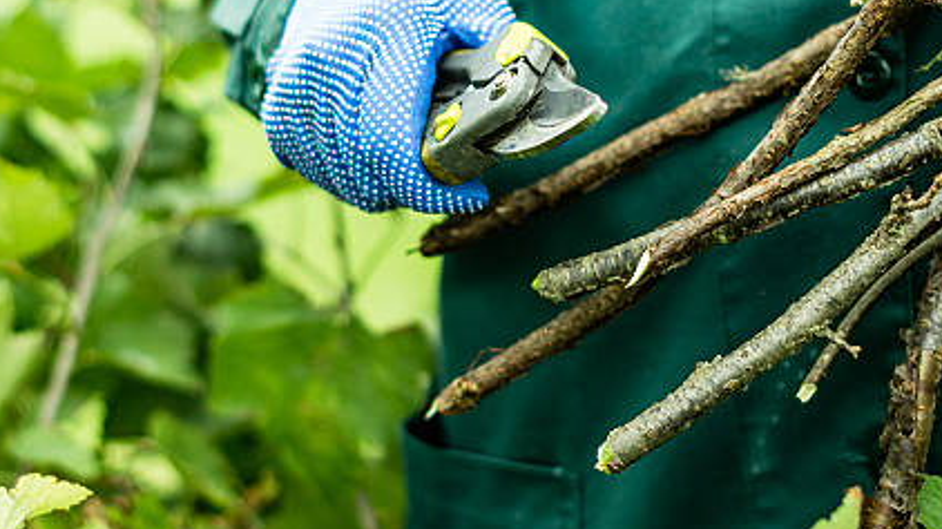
The branch with moss located at x=916, y=400 to the pruning shears located at x=503, y=103, how far? In centimetres, please. Round it.
As the crow flies, the branch with moss located at x=916, y=400 to the pruning shears located at x=503, y=103 is 20 centimetres.

Report the depth value at the branch with moss located at x=916, y=400. In centimetres, please. Round it.
The branch with moss located at x=916, y=400 appears at a camera distance of 69 centimetres.

Given 44 centimetres, is the spot at pixel x=829, y=324 nearer the camera than that? Yes or no?
no

what is distance of the pruning shears to the camera
In centimetres, please. Round it.
Looking through the camera, the pruning shears is about 73 centimetres away.

Please tell me the depth of the spot at pixel x=793, y=268 as seen from the camera. In centimetres, please. Round it.
Looking through the camera, the spot at pixel x=793, y=268 is about 81 centimetres away.

Compared to the blue knitted glove located at x=376, y=68, how much farther from the lens is the spot at pixel x=400, y=356? In centimetres, please. Round it.
The range offset of the spot at pixel x=400, y=356 beyond the blue knitted glove located at x=376, y=68 is 27 centimetres.

Distance of the branch located at x=882, y=164 from the lens? In centimetres, please. Round it.
The camera sees the branch located at x=882, y=164 at a depth of 69 centimetres.

